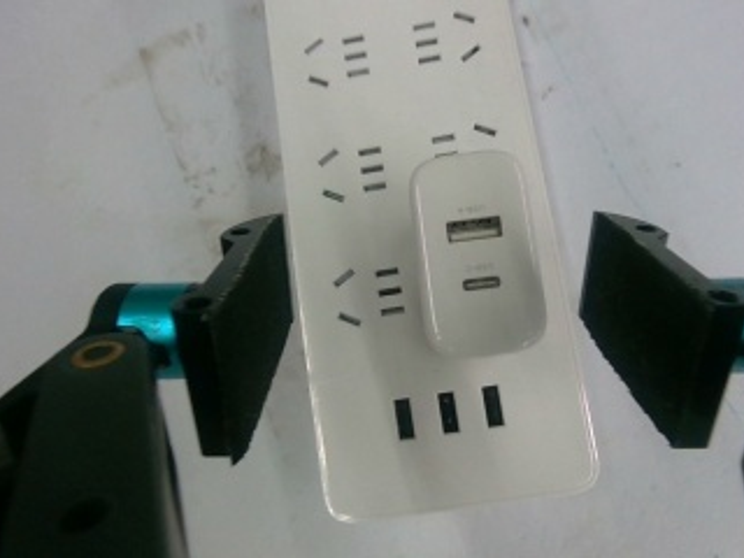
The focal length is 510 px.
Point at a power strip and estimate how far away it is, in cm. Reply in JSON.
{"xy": [370, 105], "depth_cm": 17.2}
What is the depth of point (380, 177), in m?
0.17
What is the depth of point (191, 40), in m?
0.21
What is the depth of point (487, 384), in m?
0.16
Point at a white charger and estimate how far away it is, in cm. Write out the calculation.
Position in the image: (477, 254)
Opposite edges: (462, 154), (490, 354)
Size in pixels = sqrt((490 - 462)**2 + (354 - 154)**2) = 202 px
Physical size ~ 4.6 cm
Distance from the camera = focal length * physical size / size in pixels = 510 * 4.6 / 202 = 11.6 cm
